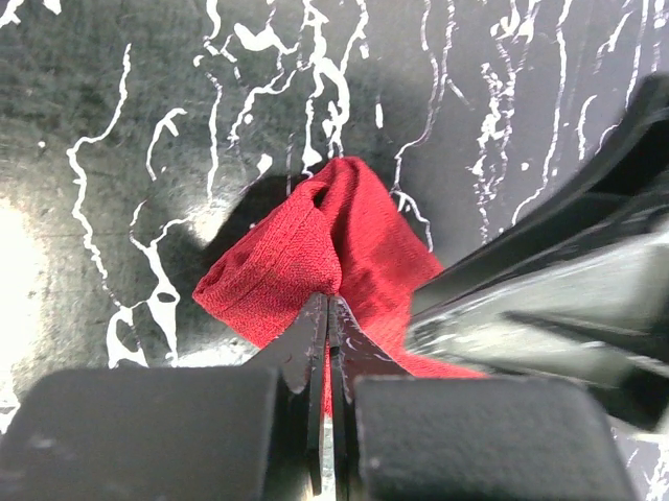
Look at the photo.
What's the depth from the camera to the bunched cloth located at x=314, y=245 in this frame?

14 centimeters.

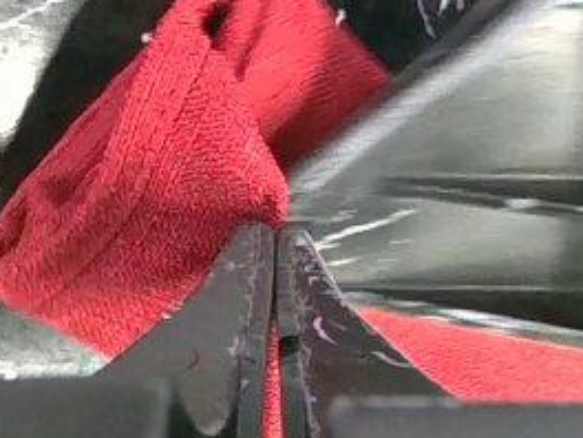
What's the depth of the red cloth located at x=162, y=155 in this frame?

14 centimeters.

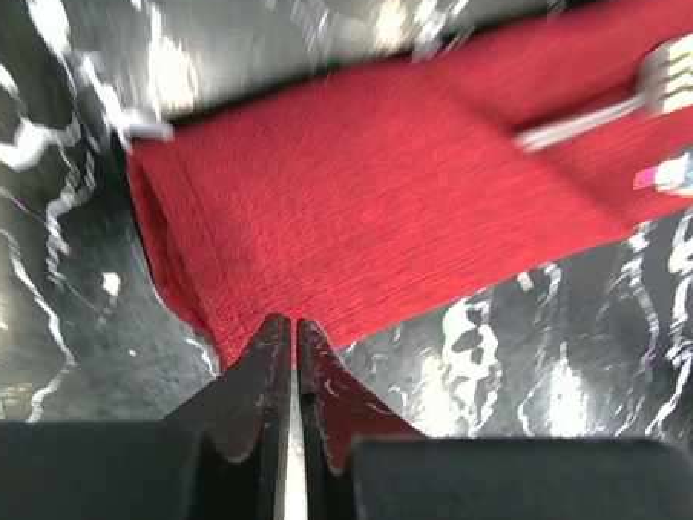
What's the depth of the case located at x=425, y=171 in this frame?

18 centimeters.

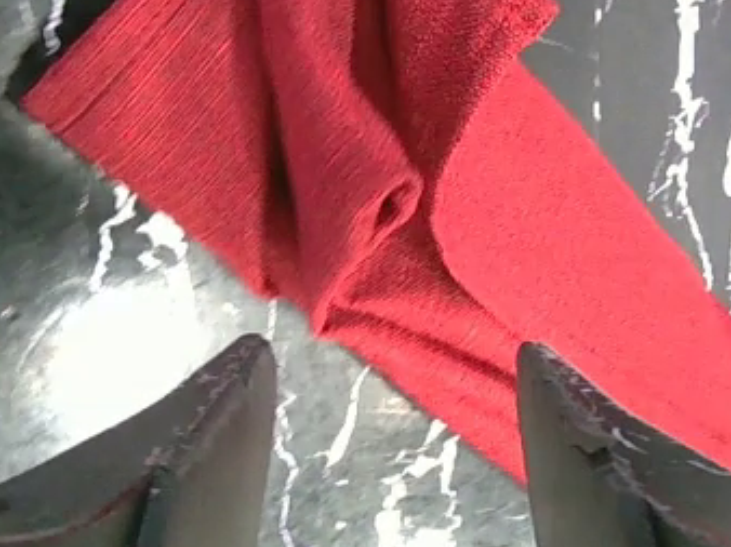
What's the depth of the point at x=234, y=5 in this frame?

18 centimeters.

